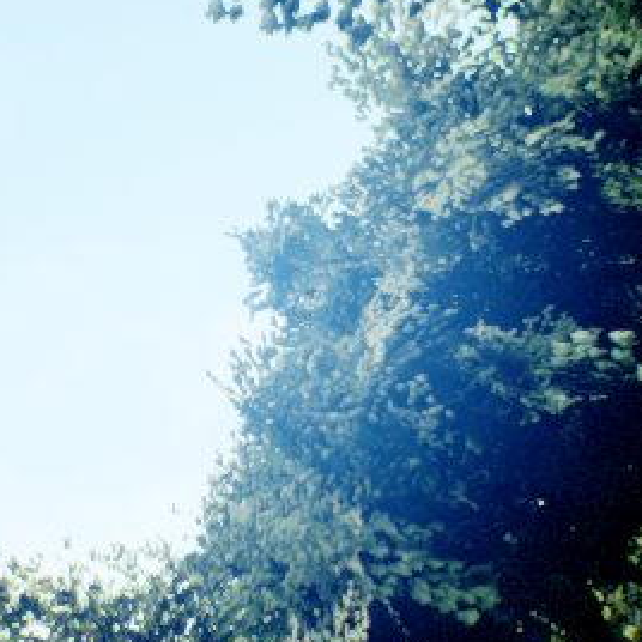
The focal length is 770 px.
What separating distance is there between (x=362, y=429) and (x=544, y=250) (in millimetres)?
8198

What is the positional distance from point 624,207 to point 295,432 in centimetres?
1152

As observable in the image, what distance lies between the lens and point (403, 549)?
26.6 metres

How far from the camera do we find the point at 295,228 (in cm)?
3244

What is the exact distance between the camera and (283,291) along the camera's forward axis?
106 feet

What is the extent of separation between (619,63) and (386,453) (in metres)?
14.9

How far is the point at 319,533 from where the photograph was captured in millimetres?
27125

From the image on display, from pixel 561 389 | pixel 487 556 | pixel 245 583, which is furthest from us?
pixel 245 583

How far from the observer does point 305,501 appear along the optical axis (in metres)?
27.6

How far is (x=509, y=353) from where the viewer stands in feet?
70.4

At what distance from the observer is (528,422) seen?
2185 cm

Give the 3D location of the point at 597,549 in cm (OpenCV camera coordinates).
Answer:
(706, 602, 2235)

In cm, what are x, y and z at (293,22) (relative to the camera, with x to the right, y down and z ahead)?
(-39, -374, 954)

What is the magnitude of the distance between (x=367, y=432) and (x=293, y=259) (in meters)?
9.86

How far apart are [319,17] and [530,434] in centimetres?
1489

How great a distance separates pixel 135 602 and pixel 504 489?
86.4ft

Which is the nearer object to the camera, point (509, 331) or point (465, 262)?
point (509, 331)

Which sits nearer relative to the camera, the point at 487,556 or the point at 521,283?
the point at 521,283

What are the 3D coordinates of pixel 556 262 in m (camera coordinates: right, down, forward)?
(6.62, -1.78, 24.05)

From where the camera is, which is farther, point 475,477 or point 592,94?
point 592,94

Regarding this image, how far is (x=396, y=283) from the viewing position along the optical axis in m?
22.9

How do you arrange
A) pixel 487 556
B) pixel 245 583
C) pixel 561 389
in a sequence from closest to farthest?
1. pixel 561 389
2. pixel 487 556
3. pixel 245 583

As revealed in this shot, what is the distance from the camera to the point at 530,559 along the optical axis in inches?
920
